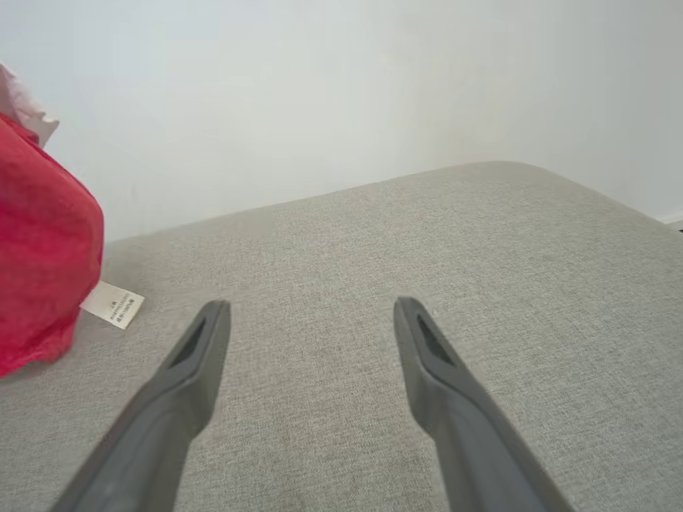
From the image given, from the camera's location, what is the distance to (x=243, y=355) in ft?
0.751

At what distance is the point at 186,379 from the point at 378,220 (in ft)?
0.978

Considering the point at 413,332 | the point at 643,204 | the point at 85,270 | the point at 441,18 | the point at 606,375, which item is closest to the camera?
the point at 413,332

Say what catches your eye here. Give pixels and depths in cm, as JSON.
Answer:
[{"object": "white wall", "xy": [291, 78], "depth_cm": 56.9}]

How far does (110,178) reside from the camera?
0.576 m

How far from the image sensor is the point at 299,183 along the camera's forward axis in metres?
0.630

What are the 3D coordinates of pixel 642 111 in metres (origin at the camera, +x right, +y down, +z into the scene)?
(0.473, -0.227, 0.662)

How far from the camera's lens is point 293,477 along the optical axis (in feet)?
0.542

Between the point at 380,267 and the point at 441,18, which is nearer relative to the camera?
the point at 380,267

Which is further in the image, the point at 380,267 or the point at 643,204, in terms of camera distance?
the point at 643,204

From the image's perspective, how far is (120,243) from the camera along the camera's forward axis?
41.1 cm

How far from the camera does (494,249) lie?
0.974 ft

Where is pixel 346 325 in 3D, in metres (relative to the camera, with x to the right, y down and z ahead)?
(0.003, 0.042, 0.240)

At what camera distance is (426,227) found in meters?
0.338

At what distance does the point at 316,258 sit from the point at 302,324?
78 millimetres

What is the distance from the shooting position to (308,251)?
325 mm

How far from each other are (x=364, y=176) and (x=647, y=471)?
1.776 ft

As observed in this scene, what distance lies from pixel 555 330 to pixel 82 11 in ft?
1.992
